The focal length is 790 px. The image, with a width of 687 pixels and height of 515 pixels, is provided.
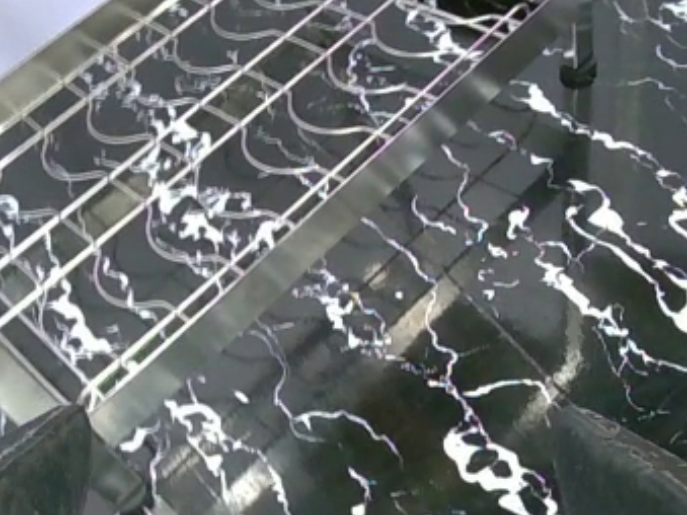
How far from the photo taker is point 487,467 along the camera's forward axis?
0.363m

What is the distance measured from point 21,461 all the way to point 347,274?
0.351m

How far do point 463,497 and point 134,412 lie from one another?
15.6 centimetres

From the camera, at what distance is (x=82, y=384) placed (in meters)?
0.452

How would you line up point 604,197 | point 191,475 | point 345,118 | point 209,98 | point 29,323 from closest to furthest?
point 191,475
point 604,197
point 29,323
point 345,118
point 209,98

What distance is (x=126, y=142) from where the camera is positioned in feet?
1.934

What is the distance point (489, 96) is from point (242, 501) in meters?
0.255

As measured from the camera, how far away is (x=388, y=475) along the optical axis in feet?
1.220

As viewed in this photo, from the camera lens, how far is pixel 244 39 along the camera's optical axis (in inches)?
25.05

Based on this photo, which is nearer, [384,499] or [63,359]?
[384,499]

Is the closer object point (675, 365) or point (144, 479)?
point (675, 365)

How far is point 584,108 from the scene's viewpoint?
1.640 ft

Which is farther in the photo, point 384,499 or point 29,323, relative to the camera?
point 29,323

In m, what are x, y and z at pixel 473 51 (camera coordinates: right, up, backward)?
(0.089, 0.141, -0.562)

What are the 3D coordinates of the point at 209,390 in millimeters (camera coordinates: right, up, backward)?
(-73, -73, -429)

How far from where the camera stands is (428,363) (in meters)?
0.407

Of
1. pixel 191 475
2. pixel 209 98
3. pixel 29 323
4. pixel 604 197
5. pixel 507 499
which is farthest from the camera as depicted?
pixel 209 98

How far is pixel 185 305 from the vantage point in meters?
0.470

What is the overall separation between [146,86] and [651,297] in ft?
1.360

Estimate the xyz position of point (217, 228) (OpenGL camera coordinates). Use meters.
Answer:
(-0.080, 0.018, -0.509)

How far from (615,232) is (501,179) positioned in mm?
77

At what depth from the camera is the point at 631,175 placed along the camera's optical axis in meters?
0.456

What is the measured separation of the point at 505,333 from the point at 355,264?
0.100 metres
